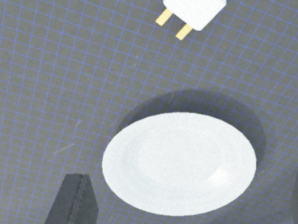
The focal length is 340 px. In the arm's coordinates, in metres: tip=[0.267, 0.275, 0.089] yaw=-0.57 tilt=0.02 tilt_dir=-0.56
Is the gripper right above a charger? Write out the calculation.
Charger: pixel (192, 2)
Going straight down, the gripper lands at: (185, 1)
Error right in the image ≈ 0.006 m
Error up in the image ≈ -0.001 m
Image right, in the arm's axes = (cos(yaw), sin(yaw)) = (cos(-0.57), sin(-0.57)) = (0.842, -0.540)
Image up, in the arm's axes = (-sin(yaw), cos(yaw)) = (0.540, 0.842)
Move = error right × image right + error up × image up = 0.006 × (0.842, -0.540) + (-0.001) × (0.540, 0.842) = (0.005, -0.004) m
Goal = tip + move = (0.267, 0.275) + (0.005, -0.004) = (0.272, 0.271) m
Length of the move = √(0.005² + (-0.004)²) = 0.006 m
Lined up (within 0.02 m)? 0.006 < 0.02, so yes
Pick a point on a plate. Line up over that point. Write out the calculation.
Plate: pixel (179, 163)
Going straight down, the gripper lands at: (185, 1)
Error right in the image ≈ -0.014 m
Error up in the image ≈ -0.208 m
Image right, in the arm's axes = (cos(yaw), sin(yaw)) = (cos(-0.57), sin(-0.57)) = (0.842, -0.540)
Image up, in the arm's axes = (-sin(yaw), cos(yaw)) = (0.540, 0.842)
Move = error right × image right + error up × image up = -0.014 × (0.842, -0.540) + (-0.208) × (0.540, 0.842) = (-0.124, -0.168) m
Goal = tip + move = (0.267, 0.275) + (-0.124, -0.168) = (0.143, 0.107) m
Length of the move = √((-0.124)² + (-0.168)²) = 0.209 m
Lined up already (within 0.02 m)? 0.209 ≥ 0.02, so no
